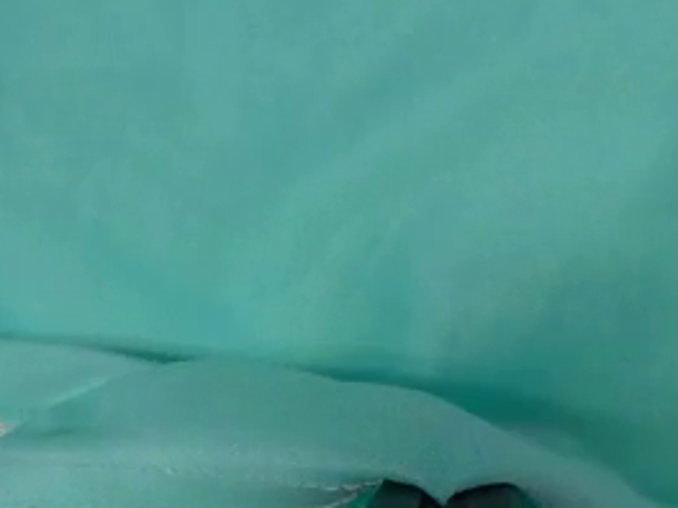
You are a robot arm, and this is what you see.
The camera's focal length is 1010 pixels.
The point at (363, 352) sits 247 mm from the camera.
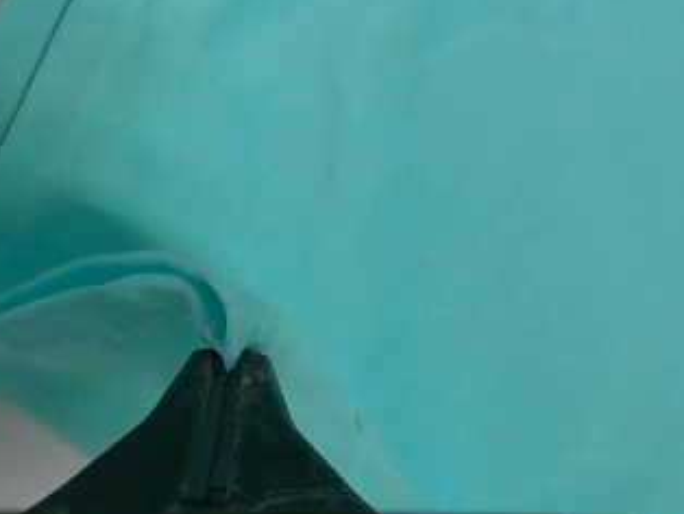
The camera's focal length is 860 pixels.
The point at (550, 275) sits 240 mm from the camera.
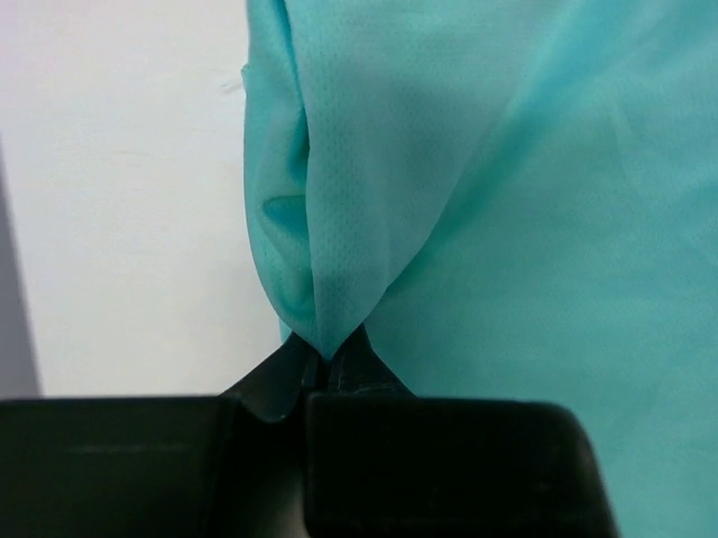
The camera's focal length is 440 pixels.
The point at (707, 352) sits 175 mm from the camera.
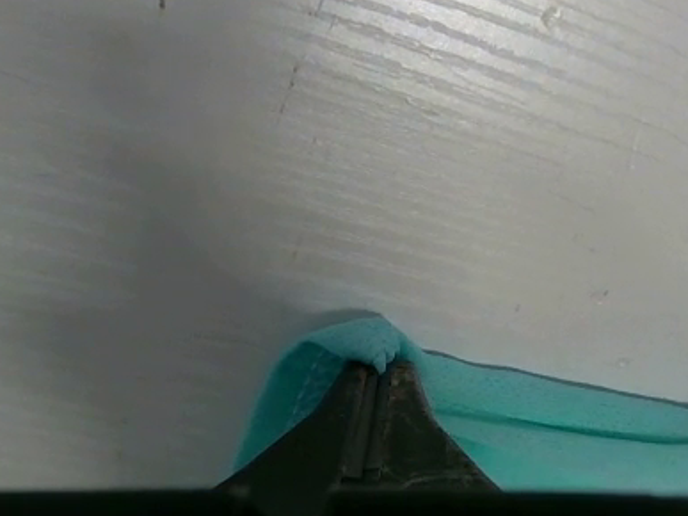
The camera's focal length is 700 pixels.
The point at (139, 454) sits 149 mm from the camera.
